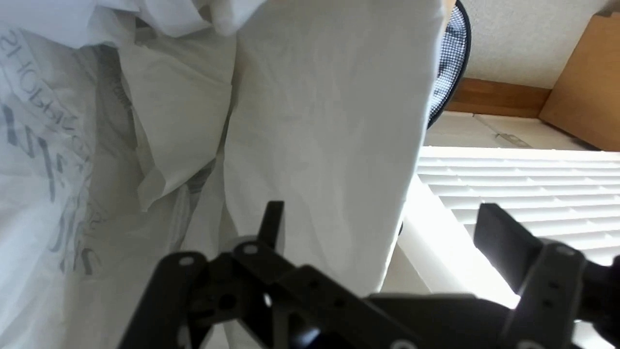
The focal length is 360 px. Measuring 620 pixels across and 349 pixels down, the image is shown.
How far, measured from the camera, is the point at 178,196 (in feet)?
1.081

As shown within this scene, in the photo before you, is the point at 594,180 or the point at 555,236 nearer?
the point at 555,236

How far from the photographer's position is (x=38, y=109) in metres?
0.221

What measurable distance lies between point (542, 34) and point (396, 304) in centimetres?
162.6

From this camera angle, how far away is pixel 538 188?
0.856m

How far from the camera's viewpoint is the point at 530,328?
7.4cm

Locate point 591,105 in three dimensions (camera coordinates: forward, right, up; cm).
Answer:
(139.8, 109.4, 27.6)

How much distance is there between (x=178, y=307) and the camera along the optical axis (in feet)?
0.289

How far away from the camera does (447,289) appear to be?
569 millimetres

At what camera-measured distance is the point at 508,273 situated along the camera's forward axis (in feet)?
0.437

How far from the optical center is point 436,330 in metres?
0.084

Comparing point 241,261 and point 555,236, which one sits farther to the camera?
point 555,236

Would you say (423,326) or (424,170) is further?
(424,170)

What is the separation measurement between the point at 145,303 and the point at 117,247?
0.750ft

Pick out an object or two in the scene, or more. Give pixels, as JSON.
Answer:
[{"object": "liner", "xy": [329, 121]}]

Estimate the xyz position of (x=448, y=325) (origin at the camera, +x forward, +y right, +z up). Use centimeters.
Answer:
(8.5, 3.3, -3.6)

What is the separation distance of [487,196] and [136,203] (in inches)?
28.21

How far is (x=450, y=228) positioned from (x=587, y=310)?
565mm
